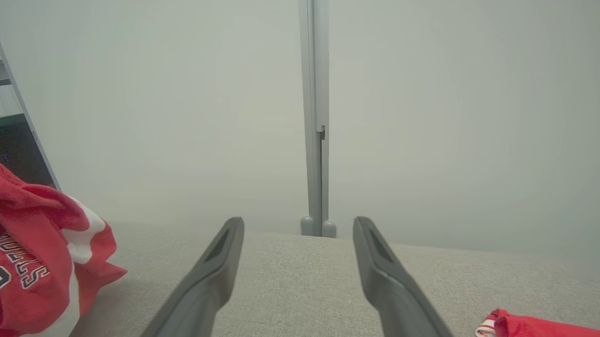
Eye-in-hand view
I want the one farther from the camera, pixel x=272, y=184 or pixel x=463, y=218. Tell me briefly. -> Farther: pixel x=272, y=184
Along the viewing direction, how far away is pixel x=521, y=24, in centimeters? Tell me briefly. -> Somewhere near 52.1 centimetres.
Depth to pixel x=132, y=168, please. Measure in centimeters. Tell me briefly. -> That's 88.7 centimetres.
